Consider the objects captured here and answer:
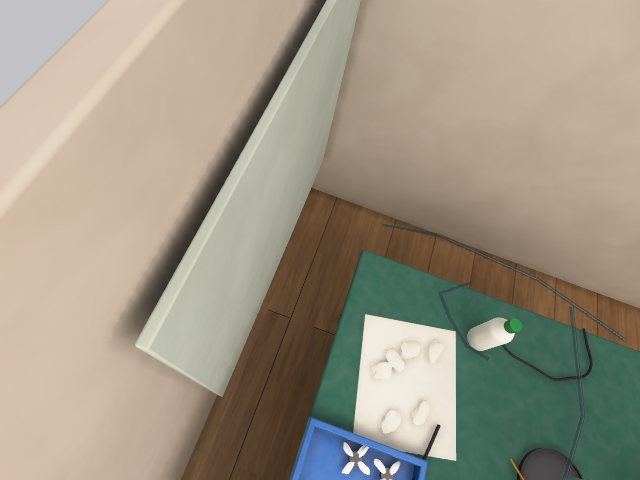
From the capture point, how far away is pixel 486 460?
51.29 inches

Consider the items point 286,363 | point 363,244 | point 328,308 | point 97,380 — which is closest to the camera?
point 97,380

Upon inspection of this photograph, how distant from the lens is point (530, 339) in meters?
1.512

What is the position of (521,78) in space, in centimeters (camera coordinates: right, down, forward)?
(76.4, -61.2, 145.1)

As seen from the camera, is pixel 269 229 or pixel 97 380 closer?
pixel 97 380

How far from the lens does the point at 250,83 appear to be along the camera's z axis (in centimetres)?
76.4

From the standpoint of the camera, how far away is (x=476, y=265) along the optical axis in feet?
8.116

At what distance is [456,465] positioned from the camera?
1.283 meters

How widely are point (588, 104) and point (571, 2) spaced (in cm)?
41.6

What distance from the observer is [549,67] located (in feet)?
4.539

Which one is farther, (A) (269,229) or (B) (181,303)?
(A) (269,229)

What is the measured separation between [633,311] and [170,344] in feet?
9.695

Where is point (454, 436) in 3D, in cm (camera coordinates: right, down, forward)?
(46.3, 67.6, 131.7)

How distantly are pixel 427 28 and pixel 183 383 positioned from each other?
1469 millimetres

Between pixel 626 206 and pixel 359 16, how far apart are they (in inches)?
59.70

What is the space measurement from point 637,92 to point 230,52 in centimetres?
148.7

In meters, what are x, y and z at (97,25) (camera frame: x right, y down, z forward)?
(-0.233, -0.225, 0.401)

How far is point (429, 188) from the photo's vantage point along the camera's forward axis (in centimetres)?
216.2

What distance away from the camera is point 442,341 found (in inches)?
57.28

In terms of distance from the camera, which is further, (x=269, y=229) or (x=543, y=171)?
(x=543, y=171)

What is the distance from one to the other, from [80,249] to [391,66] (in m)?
1.483

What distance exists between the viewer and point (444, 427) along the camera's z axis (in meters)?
1.325

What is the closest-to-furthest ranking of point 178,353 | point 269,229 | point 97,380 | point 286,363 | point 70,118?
1. point 70,118
2. point 97,380
3. point 178,353
4. point 269,229
5. point 286,363
